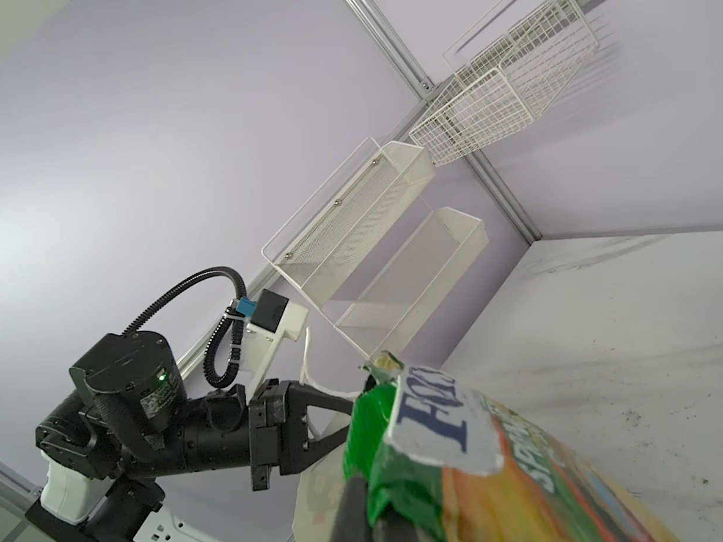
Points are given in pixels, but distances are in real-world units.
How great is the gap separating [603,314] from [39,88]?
3.225 ft

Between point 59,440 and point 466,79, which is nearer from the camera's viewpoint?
point 59,440

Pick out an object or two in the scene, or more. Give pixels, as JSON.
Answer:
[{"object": "green-yellow snack packet", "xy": [514, 506]}]

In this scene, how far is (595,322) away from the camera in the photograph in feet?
2.065

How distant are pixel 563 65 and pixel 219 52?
59.3cm

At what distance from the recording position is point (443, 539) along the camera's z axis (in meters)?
0.074

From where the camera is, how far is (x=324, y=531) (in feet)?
1.099

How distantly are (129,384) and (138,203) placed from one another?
0.528 metres

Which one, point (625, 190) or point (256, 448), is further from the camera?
point (625, 190)

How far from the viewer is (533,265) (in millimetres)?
863

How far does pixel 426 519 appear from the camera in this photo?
0.250 ft

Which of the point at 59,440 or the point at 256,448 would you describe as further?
the point at 59,440

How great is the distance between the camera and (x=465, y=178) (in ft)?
3.011

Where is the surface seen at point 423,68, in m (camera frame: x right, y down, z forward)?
(0.132, -0.397, 0.824)

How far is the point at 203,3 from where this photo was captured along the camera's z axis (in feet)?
2.387

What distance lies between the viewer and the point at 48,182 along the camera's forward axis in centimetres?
67.2

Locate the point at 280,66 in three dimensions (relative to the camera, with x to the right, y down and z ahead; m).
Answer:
(-0.158, -0.373, 0.771)

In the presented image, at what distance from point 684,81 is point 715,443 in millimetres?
410
